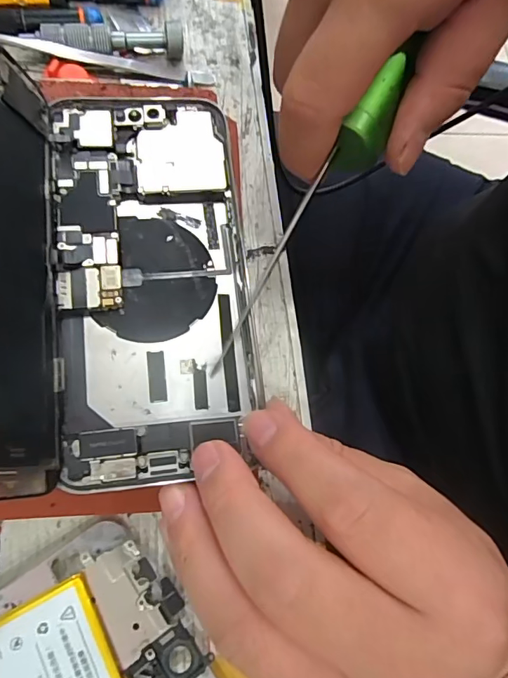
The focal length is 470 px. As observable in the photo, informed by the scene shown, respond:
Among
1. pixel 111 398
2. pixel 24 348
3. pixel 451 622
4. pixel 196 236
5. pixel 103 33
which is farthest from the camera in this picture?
pixel 103 33

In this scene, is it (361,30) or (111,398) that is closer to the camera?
(361,30)

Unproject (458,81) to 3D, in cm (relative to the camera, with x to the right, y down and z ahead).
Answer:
(7.1, -9.0, 16.9)

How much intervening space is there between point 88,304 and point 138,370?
0.031m

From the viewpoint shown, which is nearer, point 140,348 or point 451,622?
point 451,622

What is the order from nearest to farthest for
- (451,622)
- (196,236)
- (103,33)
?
(451,622) < (196,236) < (103,33)

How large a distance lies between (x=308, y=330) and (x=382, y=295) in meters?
0.094

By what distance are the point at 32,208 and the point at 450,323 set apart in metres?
0.281

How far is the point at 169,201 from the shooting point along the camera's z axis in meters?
0.196

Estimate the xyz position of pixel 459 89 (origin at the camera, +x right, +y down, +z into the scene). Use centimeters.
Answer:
(7.2, -8.8, 17.1)

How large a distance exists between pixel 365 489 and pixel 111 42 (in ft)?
0.864

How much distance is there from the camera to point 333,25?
14.6cm

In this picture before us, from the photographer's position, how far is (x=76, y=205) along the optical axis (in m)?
0.185

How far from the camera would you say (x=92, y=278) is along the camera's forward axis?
17.7 cm

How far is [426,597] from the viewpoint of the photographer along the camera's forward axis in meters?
0.126

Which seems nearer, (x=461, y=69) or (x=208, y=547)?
(x=208, y=547)

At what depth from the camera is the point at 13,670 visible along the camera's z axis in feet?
0.491

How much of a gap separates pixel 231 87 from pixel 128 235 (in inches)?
5.43

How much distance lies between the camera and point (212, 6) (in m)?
0.293

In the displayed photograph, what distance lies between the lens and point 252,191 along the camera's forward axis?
0.823 feet

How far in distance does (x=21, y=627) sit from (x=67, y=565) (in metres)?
0.026

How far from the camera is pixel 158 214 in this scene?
7.67 inches

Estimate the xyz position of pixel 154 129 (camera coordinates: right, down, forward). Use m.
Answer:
(-0.043, -0.088, 0.201)
